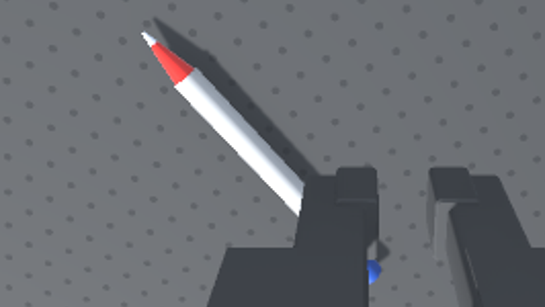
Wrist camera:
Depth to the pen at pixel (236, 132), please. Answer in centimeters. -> 22.6 cm
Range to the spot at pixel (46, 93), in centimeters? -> 23.9 cm
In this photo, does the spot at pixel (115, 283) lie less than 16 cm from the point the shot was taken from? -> No
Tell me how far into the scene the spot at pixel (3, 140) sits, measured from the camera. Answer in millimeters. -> 251 mm
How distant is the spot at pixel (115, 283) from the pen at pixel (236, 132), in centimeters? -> 9.9 cm
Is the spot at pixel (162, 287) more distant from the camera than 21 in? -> No
